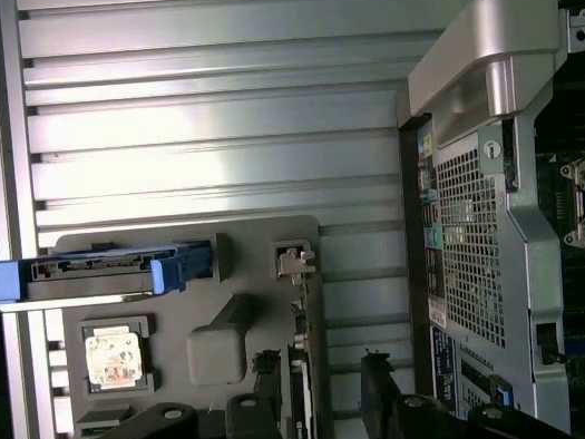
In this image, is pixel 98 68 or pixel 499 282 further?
pixel 98 68

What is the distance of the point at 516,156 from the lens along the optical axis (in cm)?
22.0

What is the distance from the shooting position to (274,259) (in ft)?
1.063

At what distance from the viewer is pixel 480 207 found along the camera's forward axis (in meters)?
0.247

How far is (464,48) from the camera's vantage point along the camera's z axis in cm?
22.2

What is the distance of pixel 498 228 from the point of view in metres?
0.227

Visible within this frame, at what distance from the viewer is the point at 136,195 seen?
0.370 metres

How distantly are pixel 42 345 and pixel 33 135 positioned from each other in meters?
0.176

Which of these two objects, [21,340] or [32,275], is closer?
[32,275]

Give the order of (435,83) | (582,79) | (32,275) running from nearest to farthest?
(32,275) < (435,83) < (582,79)

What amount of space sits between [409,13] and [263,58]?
0.127 m

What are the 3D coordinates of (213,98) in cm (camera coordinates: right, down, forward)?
(-6.6, -10.0, 37.0)

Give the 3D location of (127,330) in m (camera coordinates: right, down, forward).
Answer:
(-0.131, 0.088, 0.345)

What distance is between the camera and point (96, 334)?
0.345 meters

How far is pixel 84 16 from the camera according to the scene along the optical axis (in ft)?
1.211

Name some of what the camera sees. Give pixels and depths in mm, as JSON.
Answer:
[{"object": "thin card", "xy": [302, 401], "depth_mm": 286}]

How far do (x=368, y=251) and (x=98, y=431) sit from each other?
0.843 feet

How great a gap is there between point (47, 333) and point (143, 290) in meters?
0.209
